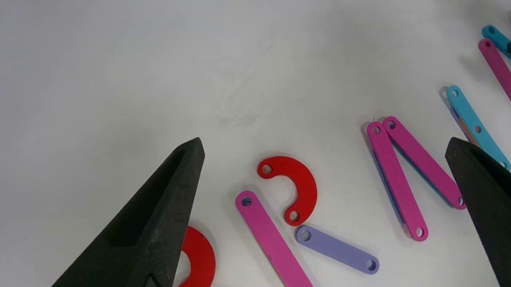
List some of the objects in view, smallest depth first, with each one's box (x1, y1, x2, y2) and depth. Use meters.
1. purple plastic strip: [295, 226, 379, 274]; 0.288 m
2. red curved plastic piece: [257, 156, 317, 226]; 0.293 m
3. magenta plastic strip: [366, 122, 428, 241]; 0.315 m
4. magenta plastic strip: [383, 116, 466, 210]; 0.329 m
5. blue plastic strip: [446, 85, 511, 171]; 0.357 m

